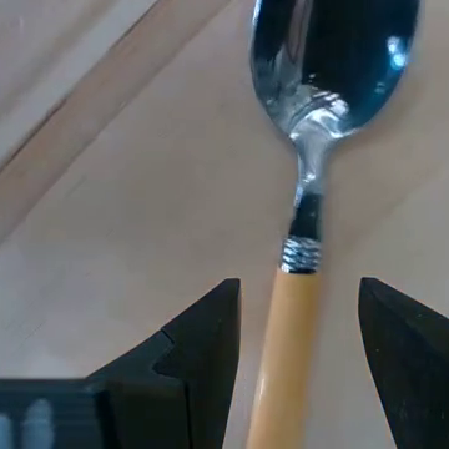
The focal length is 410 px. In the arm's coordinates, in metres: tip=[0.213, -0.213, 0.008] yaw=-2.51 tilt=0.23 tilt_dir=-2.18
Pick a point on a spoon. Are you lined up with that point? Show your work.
Spoon: pixel (322, 114)
Where the gripper would land: (289, 274)
Gap right in the picture ~ 0.010 m
Gap up in the picture ~ 0.049 m
Picture right, in the arm's axes = (cos(yaw), sin(yaw)) = (cos(-2.51), sin(-2.51)) = (-0.807, -0.590)
Picture up, in the arm's axes = (-sin(yaw), cos(yaw)) = (0.590, -0.807)
Move = gap right * picture right + gap up * picture up = 0.010 * (-0.807, -0.590) + 0.049 * (0.590, -0.807) = (0.021, -0.045) m
Target = tip + move = (0.213, -0.213) + (0.021, -0.045) = (0.234, -0.258) m
Length of the move = sqrt(0.021**2 + (-0.045)**2) = 0.050 m
Lined up (within 0.02 m)? 0.050 >= 0.02, so no
